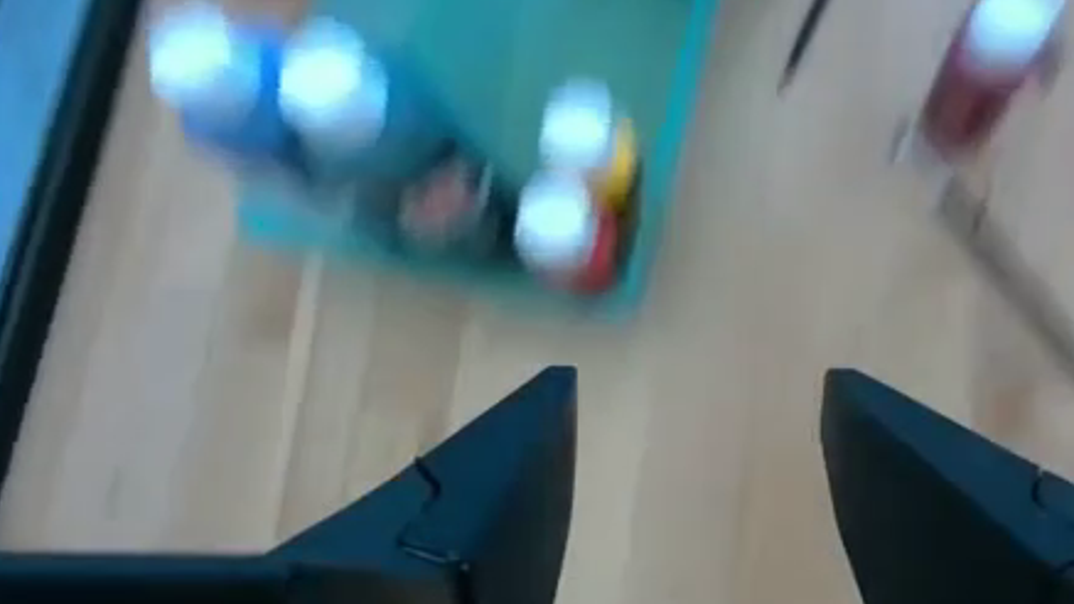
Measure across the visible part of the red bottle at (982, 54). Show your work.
True size: about 3.2 cm
Opposite edges: (953, 39), (1029, 80)
Size in pixels = sqrt((1029 - 953)^2 + (80 - 39)^2) = 86 px
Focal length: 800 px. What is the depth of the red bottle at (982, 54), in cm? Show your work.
Depth = focal length * true size / size in pixels = 800 * 3.2 / 86 = 29.8 cm
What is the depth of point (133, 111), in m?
0.46
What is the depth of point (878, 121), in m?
0.38
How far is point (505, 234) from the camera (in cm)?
38.6
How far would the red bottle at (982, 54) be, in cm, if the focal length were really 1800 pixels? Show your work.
Depth = focal length * true size / size in pixels = 1800 * 3.2 / 86 = 67.0 cm
